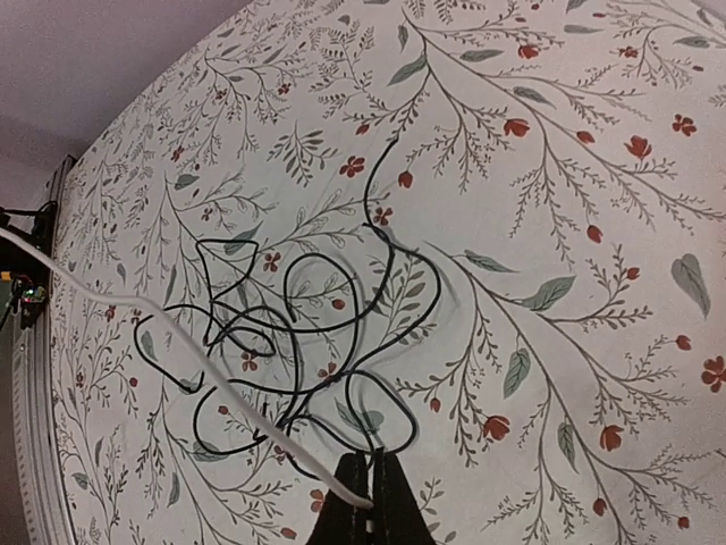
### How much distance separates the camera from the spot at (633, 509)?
It's 0.117 metres away.

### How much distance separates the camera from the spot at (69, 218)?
It's 0.414 metres away.

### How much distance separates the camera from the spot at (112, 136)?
It's 0.446 metres away.

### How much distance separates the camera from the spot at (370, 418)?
It's 0.180 metres away.

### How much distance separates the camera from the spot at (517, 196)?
It's 0.191 metres away.

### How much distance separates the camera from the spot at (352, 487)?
It's 0.073 metres away.

